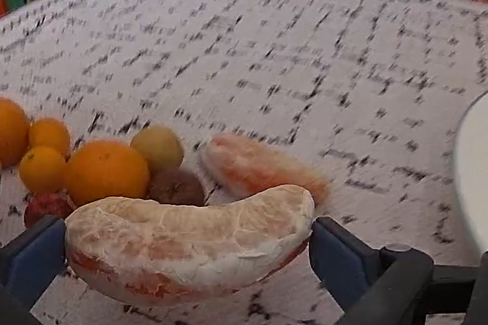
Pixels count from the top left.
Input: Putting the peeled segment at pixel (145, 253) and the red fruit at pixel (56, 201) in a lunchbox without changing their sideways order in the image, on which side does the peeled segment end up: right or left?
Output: Right
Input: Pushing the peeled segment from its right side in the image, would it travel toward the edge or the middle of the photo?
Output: The edge
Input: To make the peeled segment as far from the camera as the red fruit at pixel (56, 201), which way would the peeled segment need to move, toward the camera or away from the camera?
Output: Away from the camera
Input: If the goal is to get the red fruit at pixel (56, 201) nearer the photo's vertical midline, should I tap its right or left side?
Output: Left
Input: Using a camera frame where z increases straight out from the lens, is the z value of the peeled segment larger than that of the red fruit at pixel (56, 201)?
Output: No
